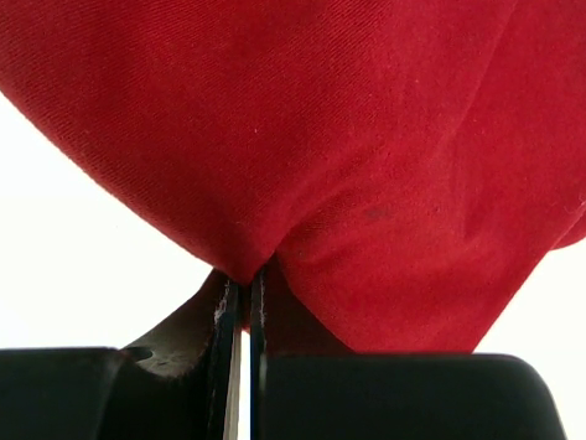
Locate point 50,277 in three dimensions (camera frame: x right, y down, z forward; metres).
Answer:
(-0.096, 0.023, 0.189)

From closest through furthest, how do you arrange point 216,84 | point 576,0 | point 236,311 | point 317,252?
1. point 236,311
2. point 216,84
3. point 317,252
4. point 576,0

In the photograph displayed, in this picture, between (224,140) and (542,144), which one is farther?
(542,144)

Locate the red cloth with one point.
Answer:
(341, 79)

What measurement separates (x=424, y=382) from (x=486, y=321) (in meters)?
0.215

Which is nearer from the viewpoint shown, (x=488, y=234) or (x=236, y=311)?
(x=236, y=311)

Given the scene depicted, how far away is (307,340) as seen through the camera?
0.081 m

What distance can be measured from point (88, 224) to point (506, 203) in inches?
6.63

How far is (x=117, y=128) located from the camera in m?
0.110

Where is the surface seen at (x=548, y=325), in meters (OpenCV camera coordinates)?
(0.144, 0.059, 0.286)

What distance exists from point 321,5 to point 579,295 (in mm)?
244

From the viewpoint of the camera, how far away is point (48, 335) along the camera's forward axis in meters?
0.199

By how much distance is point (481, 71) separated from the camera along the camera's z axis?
0.167 metres

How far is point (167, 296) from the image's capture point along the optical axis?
0.685 feet

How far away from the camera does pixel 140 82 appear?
0.111m

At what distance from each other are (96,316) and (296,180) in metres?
0.120

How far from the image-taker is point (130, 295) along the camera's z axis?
20.3 cm

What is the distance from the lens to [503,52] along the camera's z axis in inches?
7.01
